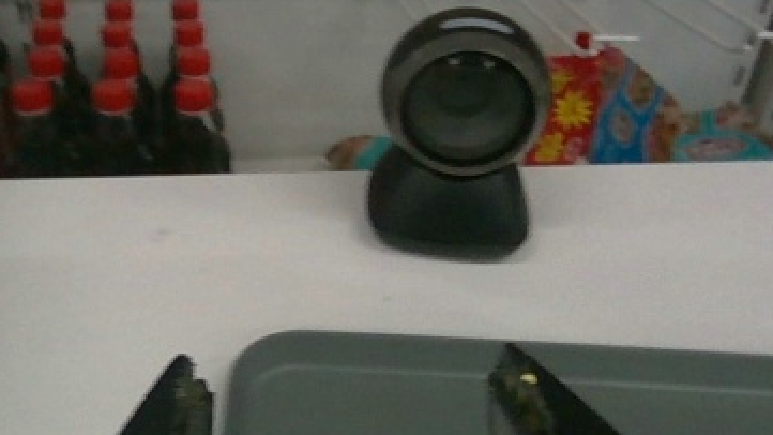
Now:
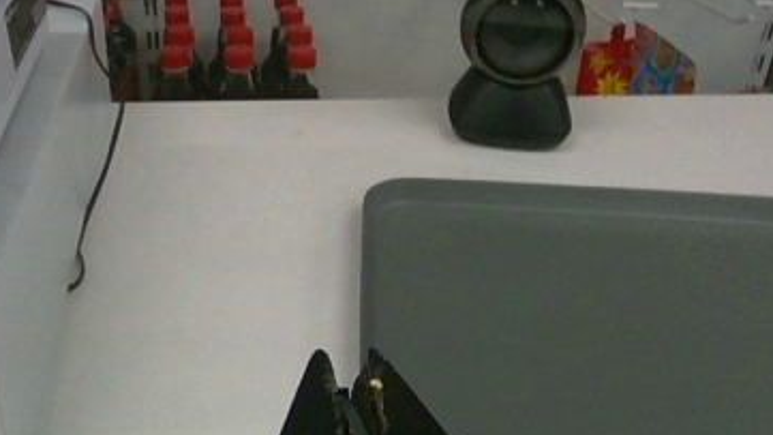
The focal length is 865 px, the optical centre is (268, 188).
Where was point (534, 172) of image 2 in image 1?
[475, 301]
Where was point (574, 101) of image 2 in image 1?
[533, 179]
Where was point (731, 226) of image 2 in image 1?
[749, 397]
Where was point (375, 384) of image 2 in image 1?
on the gripper
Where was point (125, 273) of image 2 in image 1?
out of view
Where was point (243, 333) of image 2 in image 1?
out of view
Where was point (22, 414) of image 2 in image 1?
out of view
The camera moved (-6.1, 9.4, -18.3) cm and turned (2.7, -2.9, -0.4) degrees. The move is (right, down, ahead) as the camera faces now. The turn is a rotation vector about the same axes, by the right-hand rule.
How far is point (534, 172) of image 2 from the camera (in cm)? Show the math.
Same point in image 1: (475, 301)
Lens distortion: small
With the camera's turn undone = (475, 301) rotated by (-2.7, 2.9, 0.4) degrees = (523, 346)
Disparity in y = 346 - 172 = 174 px
Pixels from centre = 346 - 188 = 158 px
Depth = (focal length × move down - pixels from centre × move ahead) / disparity = (865 × 9.4 - 158 × (-18.3)) / 174 = (8131 - (-2891.4)) / 174 = 11022.4 / 174 = 63.3 cm
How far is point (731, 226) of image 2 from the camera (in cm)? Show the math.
Same point in image 1: (749, 397)
Lens distortion: small
With the camera's turn undone = (749, 397) rotated by (-2.7, 2.9, 0.4) degrees = (813, 451)
Disparity in y = 451 - 226 = 225 px
Pixels from centre = 451 - 188 = 263 px
Depth = (focal length × move down - pixels from centre × move ahead) / disparity = (865 × 9.4 - 263 × (-18.3)) / 225 = (8131 - (-4812.9)) / 225 = 12943.9 / 225 = 57.5 cm
